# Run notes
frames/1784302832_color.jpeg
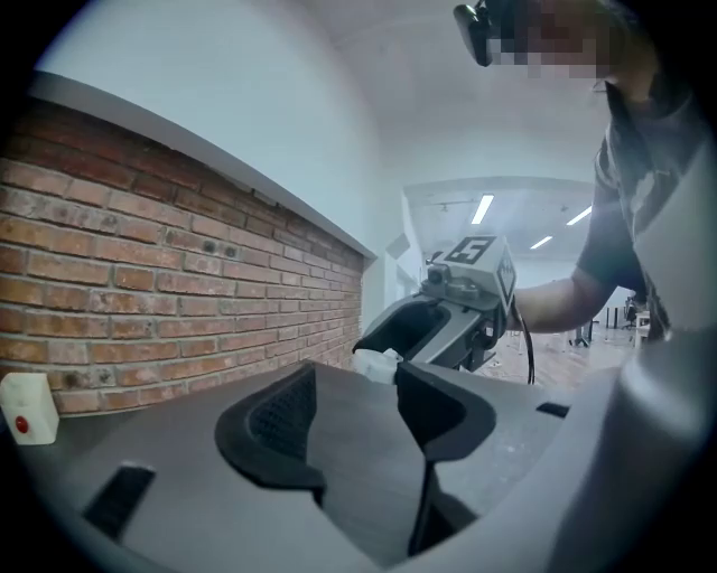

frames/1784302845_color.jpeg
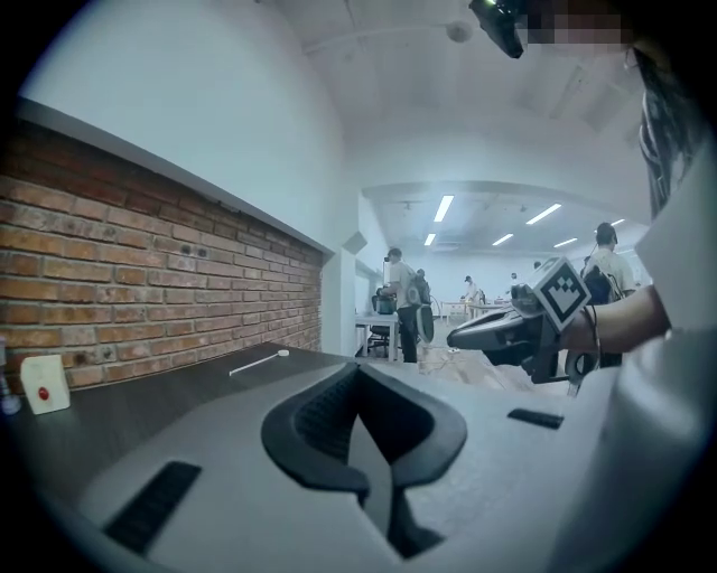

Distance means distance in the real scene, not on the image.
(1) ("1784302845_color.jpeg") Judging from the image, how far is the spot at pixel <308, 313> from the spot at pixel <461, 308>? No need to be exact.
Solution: It's about 431 centimeters.
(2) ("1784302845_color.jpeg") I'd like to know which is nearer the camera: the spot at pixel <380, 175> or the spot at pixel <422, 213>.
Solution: That would be the spot at pixel <380, 175>.
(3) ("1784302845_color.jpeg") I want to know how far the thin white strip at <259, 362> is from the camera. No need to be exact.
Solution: It's roughly 62 centimeters from the lens.
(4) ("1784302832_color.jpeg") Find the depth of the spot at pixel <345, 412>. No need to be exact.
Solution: Depth: 41 centimeters.
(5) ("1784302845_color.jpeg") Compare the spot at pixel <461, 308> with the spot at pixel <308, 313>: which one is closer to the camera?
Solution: The spot at pixel <308, 313> is closest.
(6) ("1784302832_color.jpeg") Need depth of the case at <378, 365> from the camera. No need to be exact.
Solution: Around 13 centimeters.
